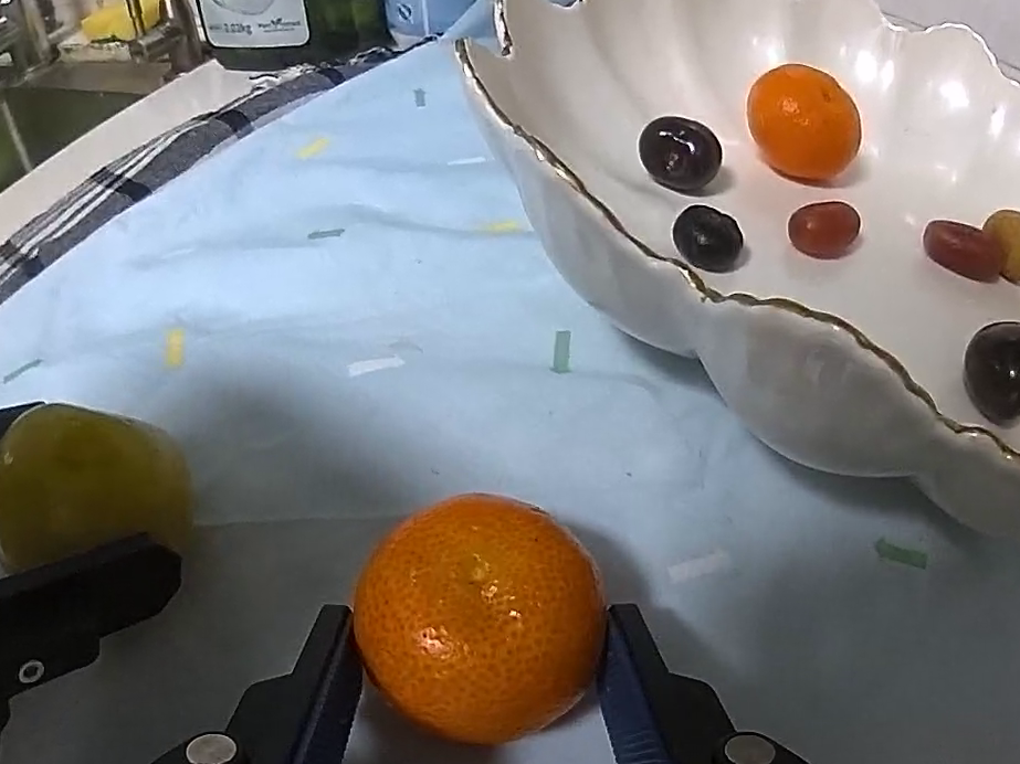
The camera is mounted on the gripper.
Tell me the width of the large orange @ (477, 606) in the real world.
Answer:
Maybe 0.043 meters.
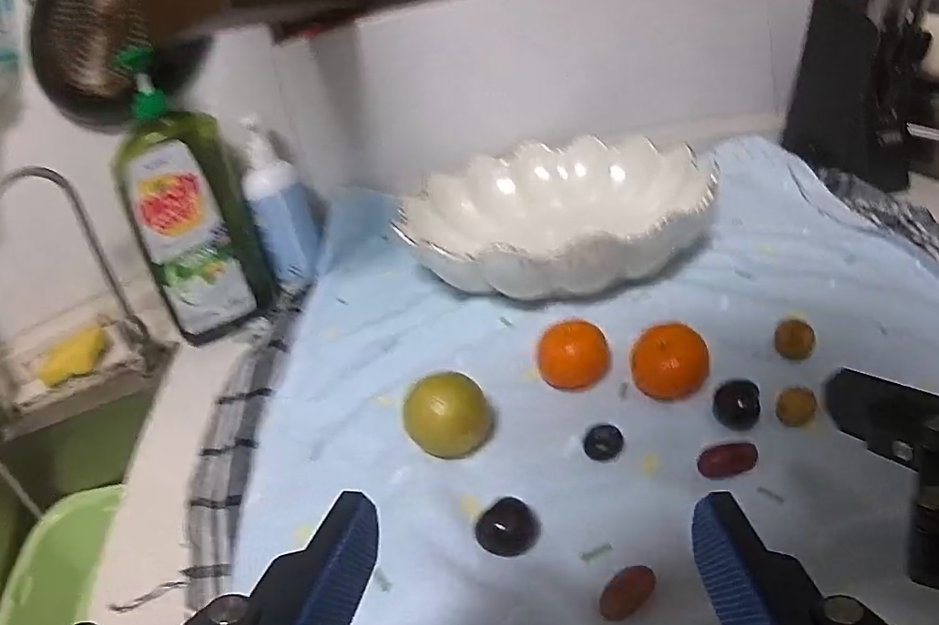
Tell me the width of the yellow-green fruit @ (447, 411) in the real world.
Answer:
Maybe 0.046 meters.
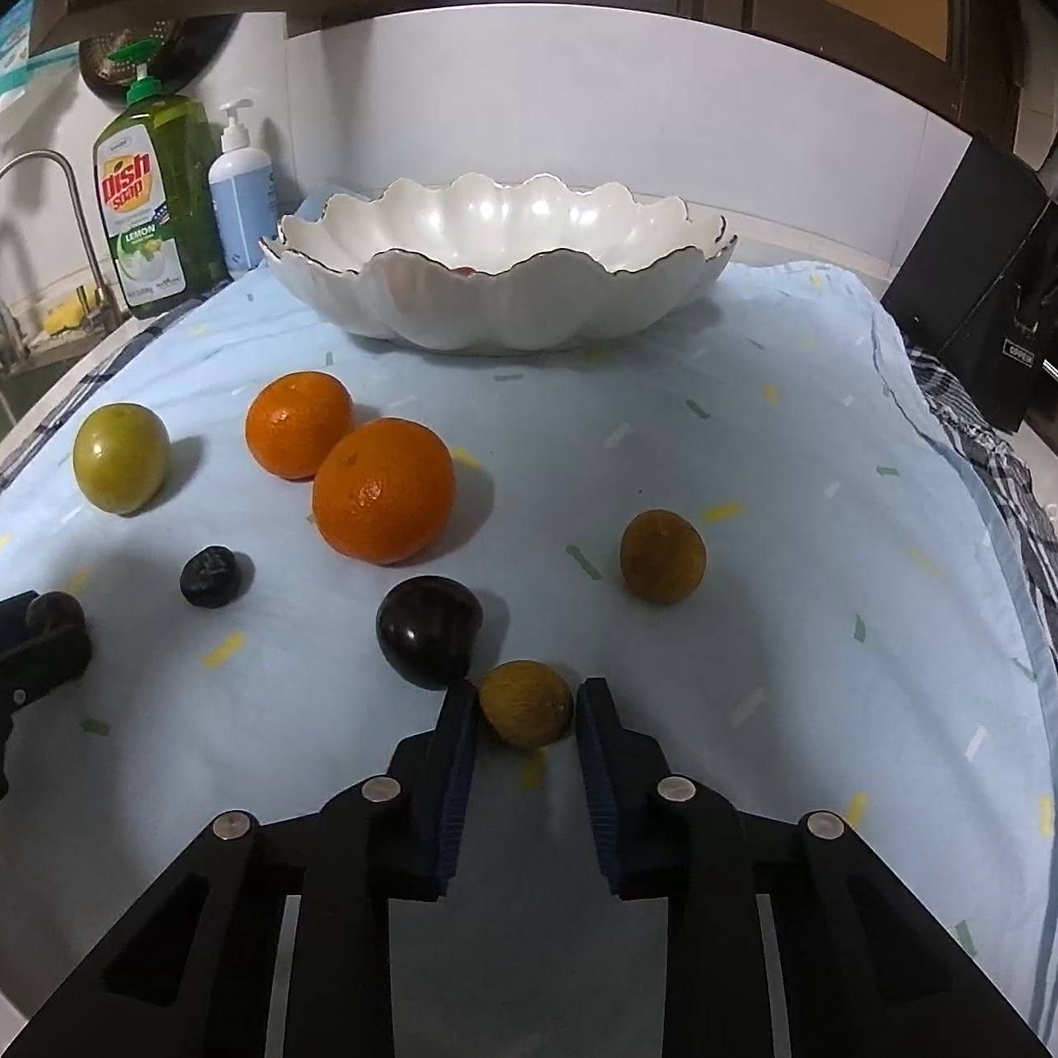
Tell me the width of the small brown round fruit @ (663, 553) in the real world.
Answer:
Maybe 0.026 meters.
